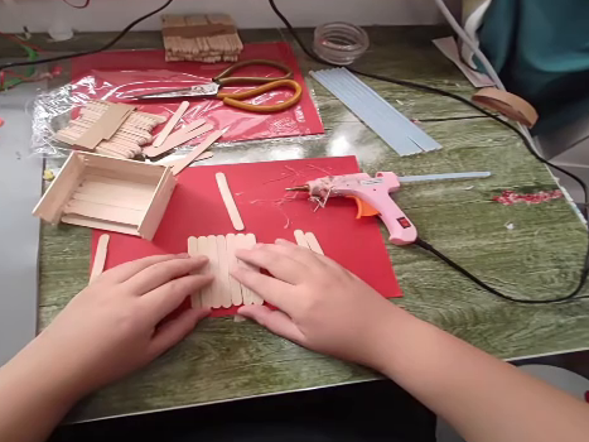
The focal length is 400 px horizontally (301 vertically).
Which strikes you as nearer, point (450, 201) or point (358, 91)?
point (450, 201)

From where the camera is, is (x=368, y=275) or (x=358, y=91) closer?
(x=368, y=275)

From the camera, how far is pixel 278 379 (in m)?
0.37

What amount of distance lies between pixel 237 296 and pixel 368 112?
0.34 meters

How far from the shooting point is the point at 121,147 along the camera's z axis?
1.371 ft

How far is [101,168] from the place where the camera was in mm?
398

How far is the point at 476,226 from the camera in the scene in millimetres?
461

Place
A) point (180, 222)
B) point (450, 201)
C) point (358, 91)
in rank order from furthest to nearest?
point (358, 91)
point (450, 201)
point (180, 222)

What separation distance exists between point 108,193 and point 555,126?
0.74m

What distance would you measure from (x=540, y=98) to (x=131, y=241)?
0.72 metres

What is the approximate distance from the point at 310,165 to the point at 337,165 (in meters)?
0.03

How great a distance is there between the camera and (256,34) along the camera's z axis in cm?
55.5

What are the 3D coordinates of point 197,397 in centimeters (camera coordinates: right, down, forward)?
(-8.4, 19.6, 35.7)

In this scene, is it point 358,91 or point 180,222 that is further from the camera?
point 358,91

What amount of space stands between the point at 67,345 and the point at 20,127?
32.9 centimetres

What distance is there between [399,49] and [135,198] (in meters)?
0.48

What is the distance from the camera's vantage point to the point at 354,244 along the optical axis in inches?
16.86

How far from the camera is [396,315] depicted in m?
0.34

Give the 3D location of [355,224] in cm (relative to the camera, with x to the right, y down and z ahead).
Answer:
(6.4, 0.3, 43.6)

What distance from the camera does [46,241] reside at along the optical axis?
38.7 cm

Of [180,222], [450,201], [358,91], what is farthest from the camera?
[358,91]

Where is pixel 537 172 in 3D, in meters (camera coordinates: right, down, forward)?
(0.297, -0.082, 0.509)

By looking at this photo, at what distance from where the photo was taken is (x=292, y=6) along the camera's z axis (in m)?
0.52
